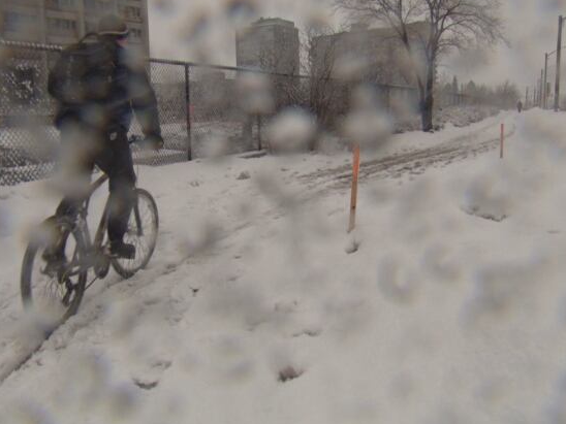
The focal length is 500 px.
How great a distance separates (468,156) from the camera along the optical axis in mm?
11754

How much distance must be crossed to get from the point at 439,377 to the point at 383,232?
2333mm

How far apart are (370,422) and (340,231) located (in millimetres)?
2914

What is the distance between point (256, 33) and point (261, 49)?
54 centimetres

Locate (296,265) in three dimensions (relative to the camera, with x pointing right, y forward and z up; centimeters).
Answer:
(11, 411, -44)

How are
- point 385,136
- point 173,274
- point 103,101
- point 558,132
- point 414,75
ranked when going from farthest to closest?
point 414,75 → point 385,136 → point 558,132 → point 173,274 → point 103,101

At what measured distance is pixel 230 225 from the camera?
5.55 meters

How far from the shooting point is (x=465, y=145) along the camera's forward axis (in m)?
15.3

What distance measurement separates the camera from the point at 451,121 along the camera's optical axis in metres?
31.6

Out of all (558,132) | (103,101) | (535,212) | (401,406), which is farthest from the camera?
(558,132)

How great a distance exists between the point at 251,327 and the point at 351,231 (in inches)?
79.1

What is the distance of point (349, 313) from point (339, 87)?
440 inches

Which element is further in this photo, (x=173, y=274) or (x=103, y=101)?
(x=173, y=274)

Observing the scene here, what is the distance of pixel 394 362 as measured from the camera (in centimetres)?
262

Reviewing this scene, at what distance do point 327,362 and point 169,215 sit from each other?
12.5ft

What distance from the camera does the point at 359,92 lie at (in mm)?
15157

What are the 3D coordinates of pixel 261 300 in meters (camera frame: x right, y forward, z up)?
(-0.15, 3.48, -0.62)

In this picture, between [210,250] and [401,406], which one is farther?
[210,250]

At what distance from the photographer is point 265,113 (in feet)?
40.1

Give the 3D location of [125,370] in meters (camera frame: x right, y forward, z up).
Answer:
(-0.85, 2.67, -0.86)

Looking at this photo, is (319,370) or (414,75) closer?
(319,370)

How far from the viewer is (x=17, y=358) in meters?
2.79

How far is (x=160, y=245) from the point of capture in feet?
16.0
